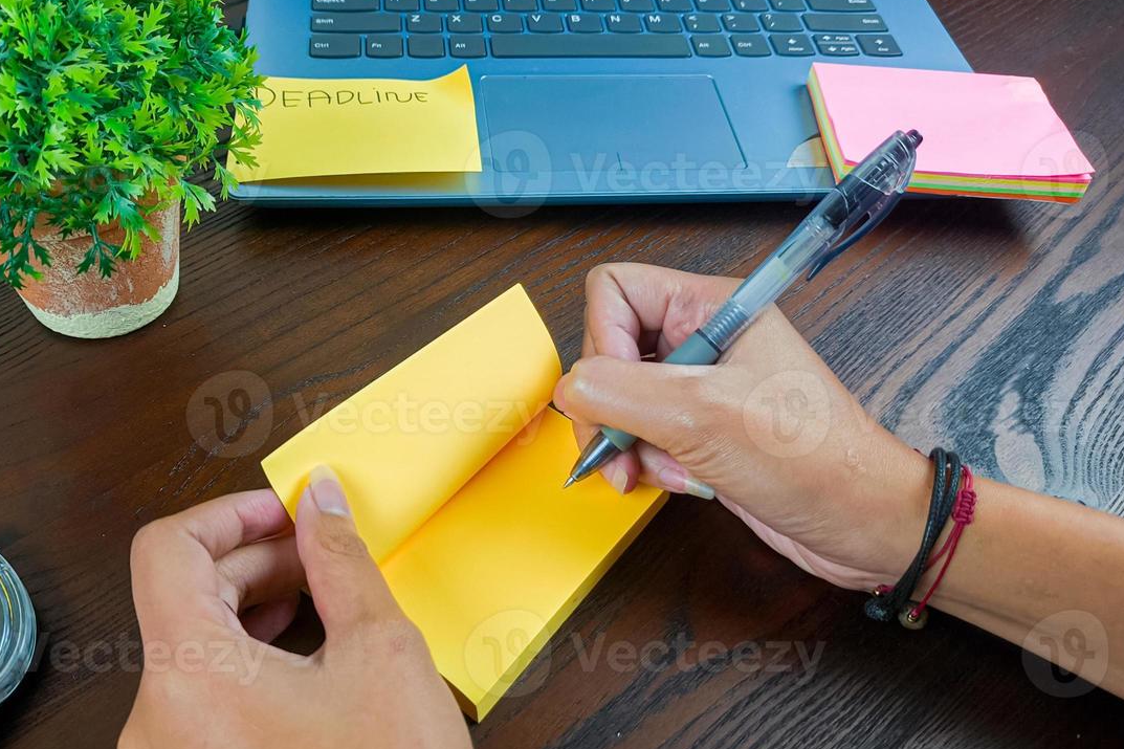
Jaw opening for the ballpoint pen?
0.010 meters
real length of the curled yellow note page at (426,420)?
0.087 meters
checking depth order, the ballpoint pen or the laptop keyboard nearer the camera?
the ballpoint pen
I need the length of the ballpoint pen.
0.143 meters
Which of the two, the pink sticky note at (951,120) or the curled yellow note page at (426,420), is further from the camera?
the pink sticky note
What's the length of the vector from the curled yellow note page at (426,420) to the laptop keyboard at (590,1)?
0.223 meters
